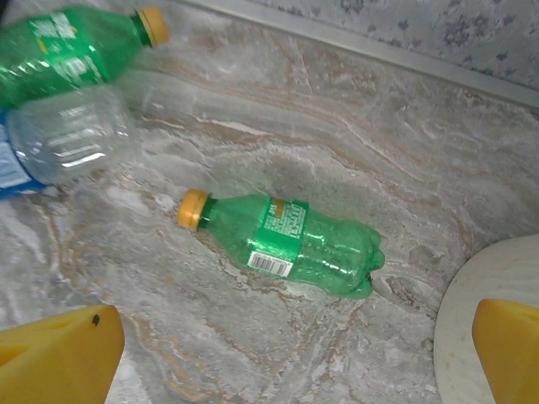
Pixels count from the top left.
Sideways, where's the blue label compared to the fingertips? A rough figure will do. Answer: Left 19 cm
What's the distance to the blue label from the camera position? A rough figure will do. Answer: 24 cm
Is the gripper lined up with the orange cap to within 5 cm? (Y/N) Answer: N
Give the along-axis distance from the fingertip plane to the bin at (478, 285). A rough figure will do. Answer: 16 cm
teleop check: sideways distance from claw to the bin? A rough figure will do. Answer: Right 15 cm
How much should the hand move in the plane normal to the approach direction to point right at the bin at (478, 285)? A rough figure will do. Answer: Right 15 cm / down 13 cm
